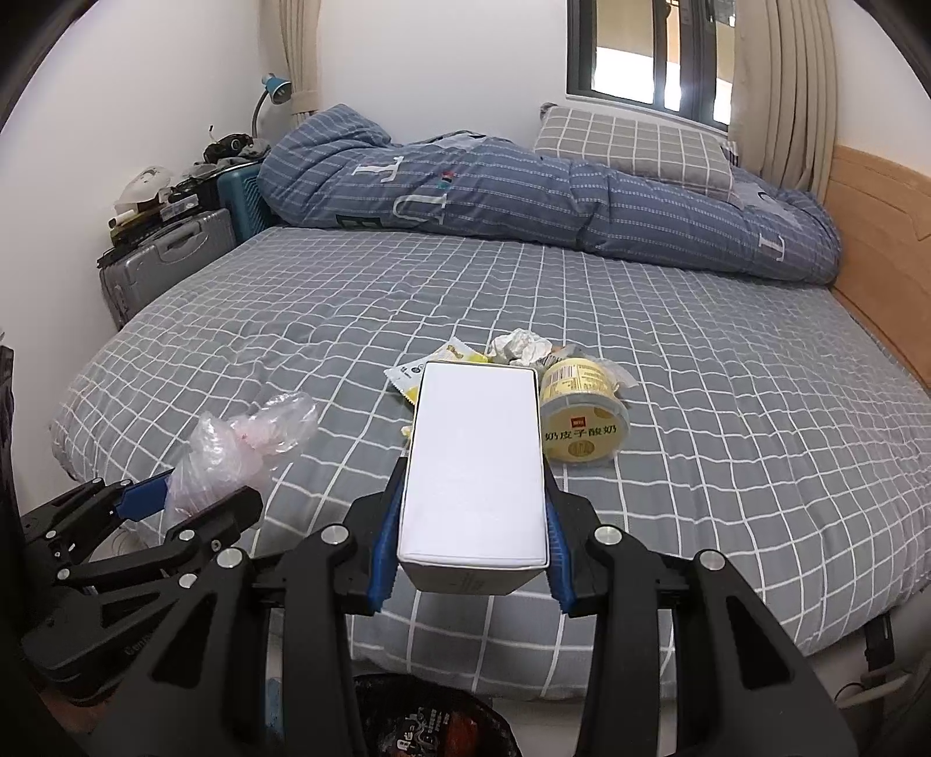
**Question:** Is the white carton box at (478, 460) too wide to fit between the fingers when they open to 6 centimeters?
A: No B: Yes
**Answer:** A

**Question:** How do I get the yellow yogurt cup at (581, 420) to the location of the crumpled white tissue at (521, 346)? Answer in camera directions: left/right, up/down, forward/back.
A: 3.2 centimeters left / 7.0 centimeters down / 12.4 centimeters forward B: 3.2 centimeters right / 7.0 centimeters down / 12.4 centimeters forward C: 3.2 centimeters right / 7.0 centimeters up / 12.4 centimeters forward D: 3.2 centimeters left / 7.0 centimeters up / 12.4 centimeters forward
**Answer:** D

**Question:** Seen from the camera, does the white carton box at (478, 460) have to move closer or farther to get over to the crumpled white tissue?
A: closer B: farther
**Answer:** B

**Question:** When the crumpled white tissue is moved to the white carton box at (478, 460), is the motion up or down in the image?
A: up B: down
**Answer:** B

